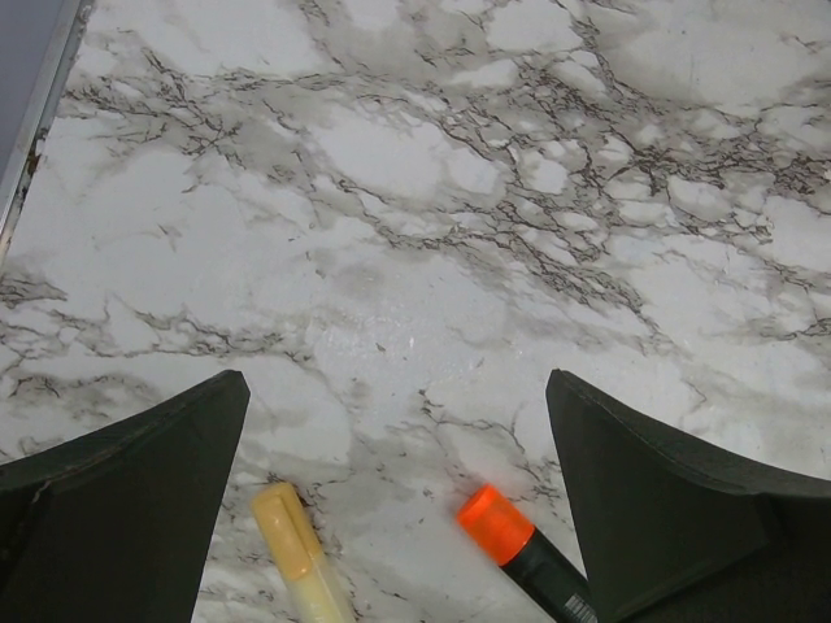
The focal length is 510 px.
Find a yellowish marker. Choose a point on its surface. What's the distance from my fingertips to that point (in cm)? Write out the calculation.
Where the fingertips would meet: pixel (396, 382), depth: about 14.9 cm
Yellowish marker: pixel (318, 597), depth: about 25.2 cm
Forward = object depth - fingertip depth = 25.2 - 14.9 = 10.3 cm
Right of the fingertips: about -4.4 cm
Down from the fingertips: about 12.1 cm
Total distance = sqrt(forward^2 + right^2 + down^2) = sqrt(10.3^2 + (-4.4)^2 + 12.1^2) = 16.5 cm
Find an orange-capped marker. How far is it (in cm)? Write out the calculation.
Location: (488, 518)
Opposite edges: (514, 579), (550, 544)
Size in the image = sqrt((550 - 514)^2 + (579 - 544)^2) = 50 px
Real size: about 2.5 cm
Distance from the camera = focal length * real size / size in the image = 510 * 2.5 / 50 = 25.5 cm
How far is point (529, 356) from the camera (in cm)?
28.5
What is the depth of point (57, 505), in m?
0.07
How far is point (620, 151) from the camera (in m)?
0.30
